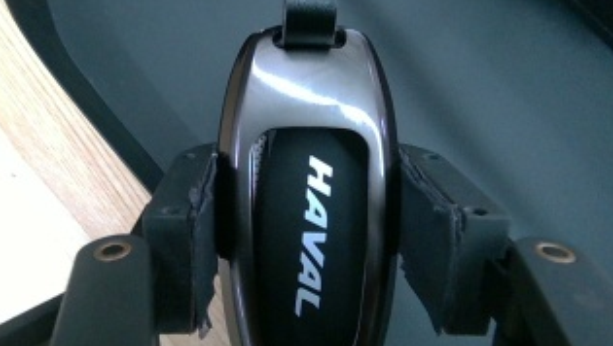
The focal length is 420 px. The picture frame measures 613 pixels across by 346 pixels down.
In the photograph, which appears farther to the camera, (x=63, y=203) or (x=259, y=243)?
(x=63, y=203)

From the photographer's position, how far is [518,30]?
154 millimetres

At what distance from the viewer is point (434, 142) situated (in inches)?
5.95

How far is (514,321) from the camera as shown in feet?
0.221

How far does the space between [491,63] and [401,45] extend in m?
0.032

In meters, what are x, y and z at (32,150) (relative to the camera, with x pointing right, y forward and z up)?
(-0.100, 0.145, 0.008)

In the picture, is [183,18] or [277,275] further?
[183,18]

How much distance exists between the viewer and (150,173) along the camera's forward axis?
14.5 centimetres

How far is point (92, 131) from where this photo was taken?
0.146 m

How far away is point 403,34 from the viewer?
6.00 inches

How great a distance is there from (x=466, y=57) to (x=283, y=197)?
10.2 cm

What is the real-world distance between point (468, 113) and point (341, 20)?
0.055m

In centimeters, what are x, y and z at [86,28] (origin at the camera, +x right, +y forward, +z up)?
(-8.2, 14.8, 5.4)

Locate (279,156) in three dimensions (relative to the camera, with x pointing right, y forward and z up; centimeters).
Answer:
(-0.5, 8.3, 0.3)

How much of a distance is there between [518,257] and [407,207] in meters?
0.023

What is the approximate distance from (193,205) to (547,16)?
0.147m

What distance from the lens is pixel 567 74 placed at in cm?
15.4

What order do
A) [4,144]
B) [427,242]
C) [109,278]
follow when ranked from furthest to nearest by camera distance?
[4,144], [427,242], [109,278]

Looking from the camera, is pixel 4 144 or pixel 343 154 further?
pixel 4 144

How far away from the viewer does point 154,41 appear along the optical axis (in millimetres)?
149

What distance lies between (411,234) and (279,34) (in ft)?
0.156

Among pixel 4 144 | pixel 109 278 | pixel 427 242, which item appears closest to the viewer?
pixel 109 278

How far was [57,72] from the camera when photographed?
0.479ft
